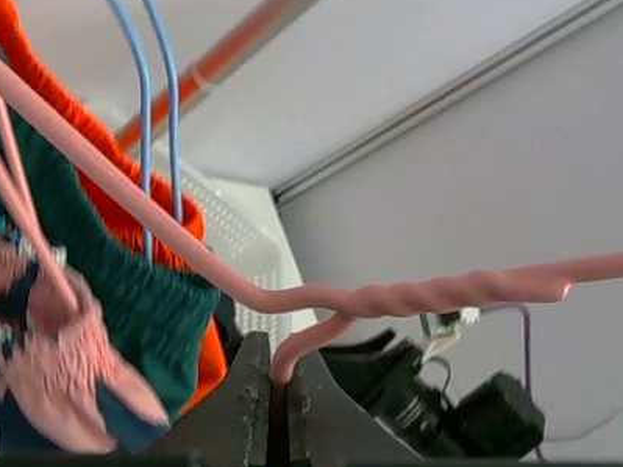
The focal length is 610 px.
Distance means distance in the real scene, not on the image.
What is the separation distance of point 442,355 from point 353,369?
539 mm

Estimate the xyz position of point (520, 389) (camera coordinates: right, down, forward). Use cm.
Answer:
(20.3, 15.2, 59.3)

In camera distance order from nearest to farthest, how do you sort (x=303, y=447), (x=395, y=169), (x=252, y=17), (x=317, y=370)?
(x=303, y=447) < (x=317, y=370) < (x=252, y=17) < (x=395, y=169)

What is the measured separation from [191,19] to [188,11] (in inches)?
0.50

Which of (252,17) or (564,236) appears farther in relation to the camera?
(564,236)

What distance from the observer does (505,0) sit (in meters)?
0.853

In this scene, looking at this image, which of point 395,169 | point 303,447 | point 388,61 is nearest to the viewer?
point 303,447

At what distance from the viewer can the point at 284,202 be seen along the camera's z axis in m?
1.226

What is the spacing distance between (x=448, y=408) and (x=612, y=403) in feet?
1.521

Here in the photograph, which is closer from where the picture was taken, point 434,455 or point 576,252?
point 434,455

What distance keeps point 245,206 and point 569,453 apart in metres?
0.662

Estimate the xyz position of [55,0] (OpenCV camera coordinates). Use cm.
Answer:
(-22.5, -20.3, 53.0)

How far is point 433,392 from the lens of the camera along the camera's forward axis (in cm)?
58.7

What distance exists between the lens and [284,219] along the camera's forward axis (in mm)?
1225

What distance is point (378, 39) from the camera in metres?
0.821

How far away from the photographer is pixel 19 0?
512mm

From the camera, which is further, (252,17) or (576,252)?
(576,252)

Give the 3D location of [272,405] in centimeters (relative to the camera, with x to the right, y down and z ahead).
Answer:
(-0.6, 2.7, 9.5)

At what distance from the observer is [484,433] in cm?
57.3

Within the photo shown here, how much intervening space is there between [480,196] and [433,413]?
0.542 meters

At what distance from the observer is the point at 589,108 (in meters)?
0.964

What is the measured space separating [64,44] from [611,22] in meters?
0.799

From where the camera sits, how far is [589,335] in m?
0.941
